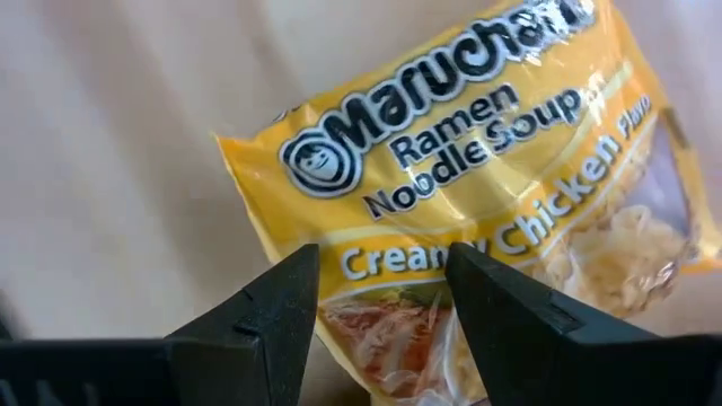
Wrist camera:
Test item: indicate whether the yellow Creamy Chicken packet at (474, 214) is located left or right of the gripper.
My answer: right.
